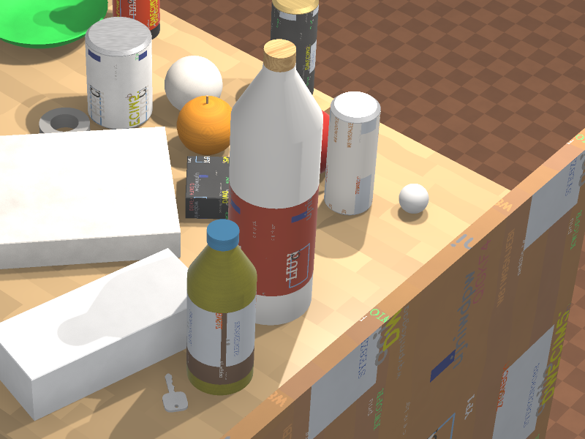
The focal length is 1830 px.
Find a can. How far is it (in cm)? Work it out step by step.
Pixel: (119, 72)
Edges: (118, 17), (119, 128)
Size in pixels = √((119 - 118)² + (128 - 17)²) = 111 px
Physical size ≈ 12.5 cm
Depth = focal length · physical size / size in pixels = 1830 · 12.5 / 111 = 206.1 cm
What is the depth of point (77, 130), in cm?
205.1
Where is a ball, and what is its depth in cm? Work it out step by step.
Pixel: (413, 198)
Edges: (398, 198), (428, 198)
Size in pixels = 428 - 398 = 30 px
Physical size ≈ 3.2 cm
Depth = focal length · physical size / size in pixels = 1830 · 3.2 / 30 = 195.2 cm
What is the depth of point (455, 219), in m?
1.99
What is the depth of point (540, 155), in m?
3.47
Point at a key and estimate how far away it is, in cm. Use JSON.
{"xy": [174, 398], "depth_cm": 176.9}
